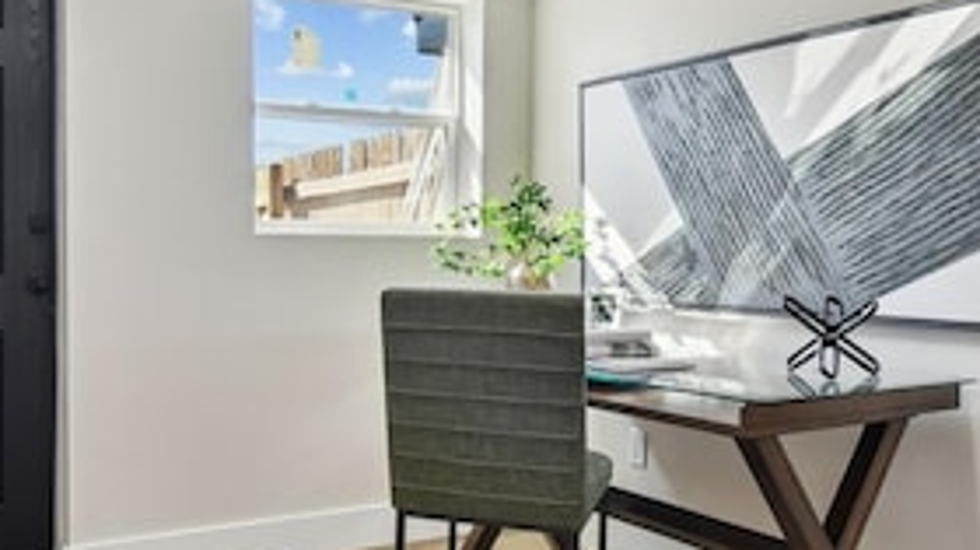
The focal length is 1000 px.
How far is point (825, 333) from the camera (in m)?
2.504
